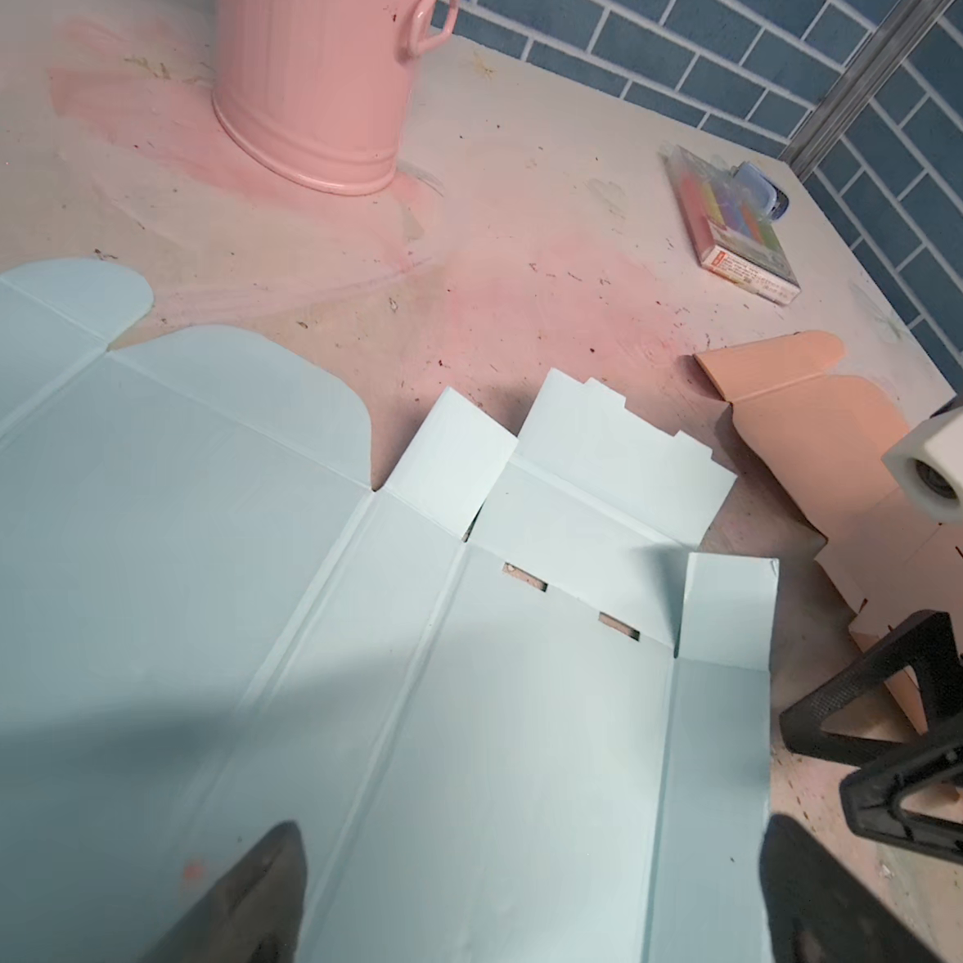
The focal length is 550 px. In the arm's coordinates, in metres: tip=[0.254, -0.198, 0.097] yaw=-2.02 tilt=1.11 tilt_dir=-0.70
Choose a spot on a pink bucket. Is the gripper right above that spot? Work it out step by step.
Pink bucket: pixel (317, 51)
Spot straight below the gripper: (384, 875)
Error right in the picture ≈ -0.084 m
Error up in the picture ≈ 0.281 m
Picture right, in the arm's axes = (cos(yaw), sin(yaw)) = (cos(-2.02), sin(-2.02)) = (-0.434, -0.901)
Picture up, in the arm's axes = (-sin(yaw), cos(yaw)) = (0.901, -0.434)
Move = error right · picture right + error up · picture up = -0.084 · (-0.434, -0.901) + 0.281 · (0.901, -0.434) = (0.290, -0.046) m
New position = tip + move = (0.254, -0.198) + (0.290, -0.046) = (0.544, -0.244) m
Distance to move = √(0.290² + (-0.046)²) = 0.294 m
Lined up (within 0.02 m)? 0.294 ≥ 0.02, so no
